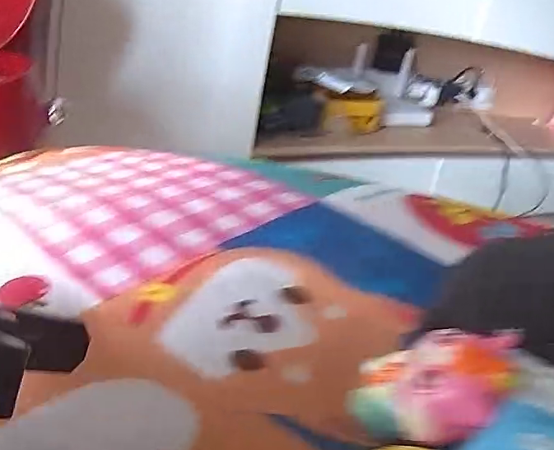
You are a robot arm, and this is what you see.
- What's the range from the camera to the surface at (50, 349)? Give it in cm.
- 18.5 cm
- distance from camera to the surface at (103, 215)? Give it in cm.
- 38.6 cm
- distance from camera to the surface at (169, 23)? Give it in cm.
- 108.6 cm
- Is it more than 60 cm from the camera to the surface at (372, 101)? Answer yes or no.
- yes
